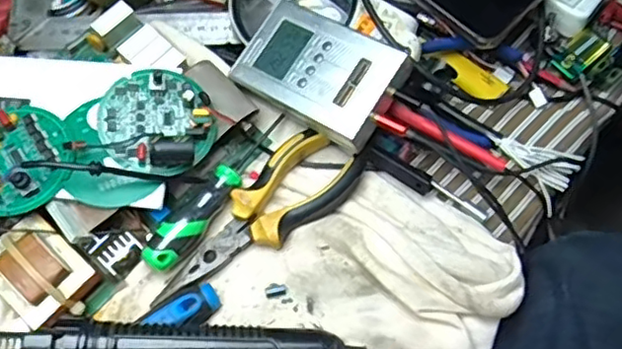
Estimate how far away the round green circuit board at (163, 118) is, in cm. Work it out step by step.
Edges: (94, 128), (217, 129)
Real size across the view ≈ 7.9 cm
Size in pixels = √((217 - 94)² + (129 - 128)²) = 123 px
Focal length ≈ 620 px
Distance from the camera = focal length × real size / size in pixels = 620 × 7.9 / 123 = 39.8 cm
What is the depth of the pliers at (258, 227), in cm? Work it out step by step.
Edges: (152, 305), (329, 141)
Real size across the view ≈ 15.4 cm
Size in pixels = √((329 - 152)² + (305 - 141)²) = 241 px
Distance from the camera = focal length × real size / size in pixels = 620 × 15.4 / 241 = 39.6 cm
